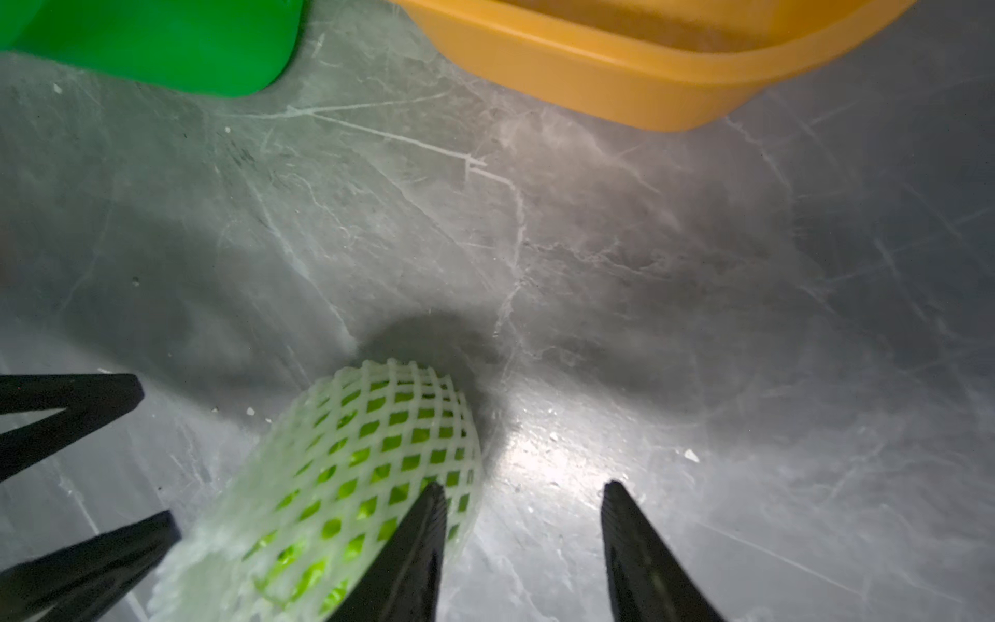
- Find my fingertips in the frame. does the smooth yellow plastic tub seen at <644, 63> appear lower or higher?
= higher
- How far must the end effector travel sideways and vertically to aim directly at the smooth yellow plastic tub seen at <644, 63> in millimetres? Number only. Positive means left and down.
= -28, -98
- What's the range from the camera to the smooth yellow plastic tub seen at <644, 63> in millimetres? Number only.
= 78
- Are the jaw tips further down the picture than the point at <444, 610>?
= no
